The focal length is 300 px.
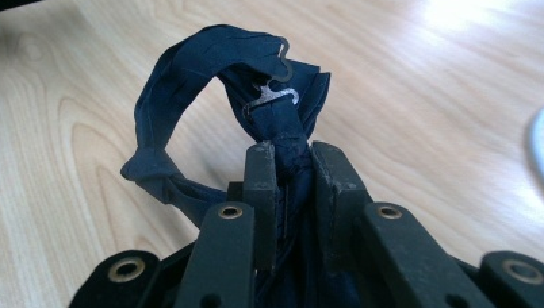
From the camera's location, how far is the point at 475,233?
0.445 feet

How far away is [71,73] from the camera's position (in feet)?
0.651

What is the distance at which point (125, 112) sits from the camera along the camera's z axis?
0.176 metres

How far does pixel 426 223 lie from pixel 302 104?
82 millimetres

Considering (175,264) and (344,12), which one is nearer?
(175,264)

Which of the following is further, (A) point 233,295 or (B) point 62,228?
(B) point 62,228

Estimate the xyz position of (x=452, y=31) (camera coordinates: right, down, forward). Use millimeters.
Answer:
(148, -100, 240)

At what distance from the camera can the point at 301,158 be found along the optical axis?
0.097 metres

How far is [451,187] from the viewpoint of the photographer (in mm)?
150

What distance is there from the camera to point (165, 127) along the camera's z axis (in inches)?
4.93

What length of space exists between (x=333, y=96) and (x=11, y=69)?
22.1 centimetres

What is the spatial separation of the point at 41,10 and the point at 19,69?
8.6cm

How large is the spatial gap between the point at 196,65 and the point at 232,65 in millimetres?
13

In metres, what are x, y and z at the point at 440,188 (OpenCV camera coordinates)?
(0.086, 0.018, 0.150)

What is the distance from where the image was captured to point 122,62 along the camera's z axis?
20.6 centimetres

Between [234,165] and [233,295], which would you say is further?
[234,165]

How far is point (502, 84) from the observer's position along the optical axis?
200mm

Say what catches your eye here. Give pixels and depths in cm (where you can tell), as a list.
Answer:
- looped strap [206, 92]
- small metal hook clasp [271, 93]: 11.2 cm
